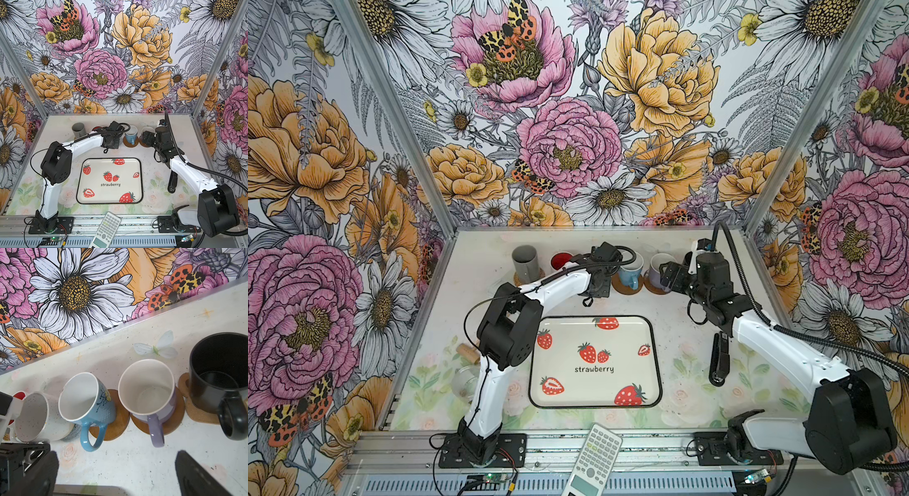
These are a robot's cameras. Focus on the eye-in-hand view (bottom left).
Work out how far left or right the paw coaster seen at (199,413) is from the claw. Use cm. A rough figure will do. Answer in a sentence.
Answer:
The lateral offset of the paw coaster seen at (199,413) from the gripper fingertips is 15 cm right.
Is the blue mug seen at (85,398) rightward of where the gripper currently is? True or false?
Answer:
False.
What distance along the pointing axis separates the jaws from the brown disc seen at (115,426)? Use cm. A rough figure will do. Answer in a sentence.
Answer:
Projected onto the approach axis, the distance from the fingertips to the brown disc seen at (115,426) comes to 16 cm.
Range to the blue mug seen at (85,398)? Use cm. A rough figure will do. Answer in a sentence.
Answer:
The blue mug seen at (85,398) lies at roughly 29 cm from the camera.
